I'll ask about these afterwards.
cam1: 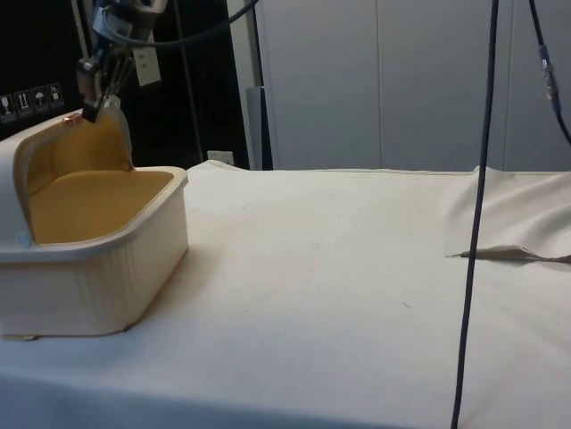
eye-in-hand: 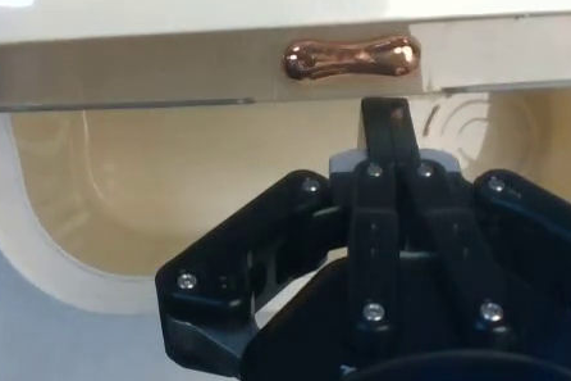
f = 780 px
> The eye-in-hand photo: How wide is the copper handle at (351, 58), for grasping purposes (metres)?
0.010 m
